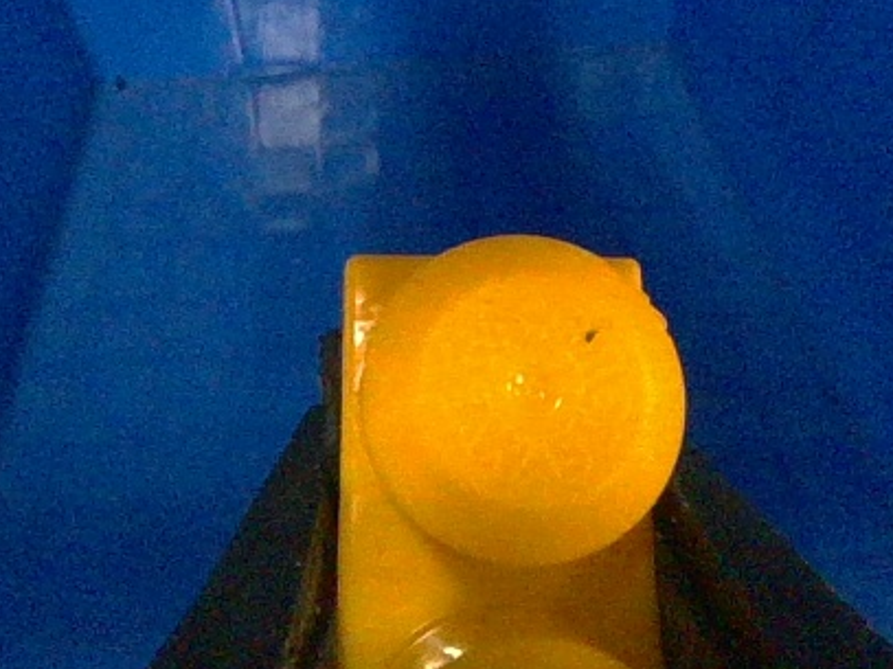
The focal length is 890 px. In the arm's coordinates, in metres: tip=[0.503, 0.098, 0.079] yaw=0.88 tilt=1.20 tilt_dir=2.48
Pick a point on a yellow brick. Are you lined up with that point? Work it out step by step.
Yellow brick: pixel (512, 424)
Where the gripper would land if it went straight down: (476, 442)
Offset right in the picture ≈ 0.002 m
Offset up in the picture ≈ -0.012 m (as if seen from straight overhead; perspective puts the point's pixel above the landing spot)
Picture right, in the arm's axes = (cos(yaw), sin(yaw)) = (cos(0.88), sin(0.88)) = (0.637, 0.771)
Picture up, in the arm's axes = (-sin(yaw), cos(yaw)) = (-0.771, 0.637)
Move = offset right × picture right + offset up × picture up = 0.002 × (0.637, 0.771) + (-0.012) × (-0.771, 0.637) = (0.011, -0.006) m
Target = tip + move = (0.503, 0.098) + (0.011, -0.006) = (0.514, 0.092) m
Length of the move = √(0.011² + (-0.006)²) = 0.013 m
Lined up (within 0.02 m)? 0.013 < 0.02, so yes
